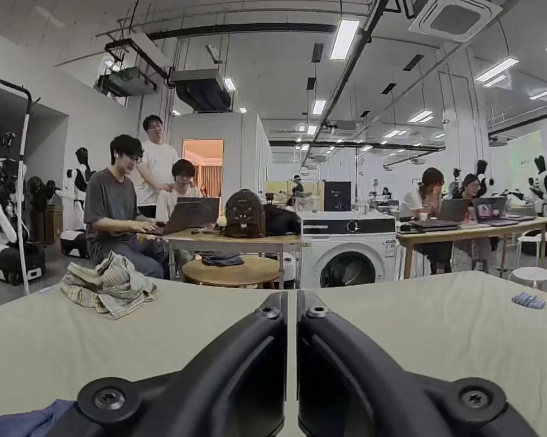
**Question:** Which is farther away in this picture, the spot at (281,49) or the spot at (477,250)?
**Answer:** The spot at (281,49).

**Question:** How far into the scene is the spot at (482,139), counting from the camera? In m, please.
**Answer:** 5.05 meters.

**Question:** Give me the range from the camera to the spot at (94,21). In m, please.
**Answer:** 4.11 meters.

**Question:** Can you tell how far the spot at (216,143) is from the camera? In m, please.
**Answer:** 6.26 meters.

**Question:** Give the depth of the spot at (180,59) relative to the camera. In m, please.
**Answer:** 5.42 meters.

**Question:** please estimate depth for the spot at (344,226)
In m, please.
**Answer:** 1.47 meters.

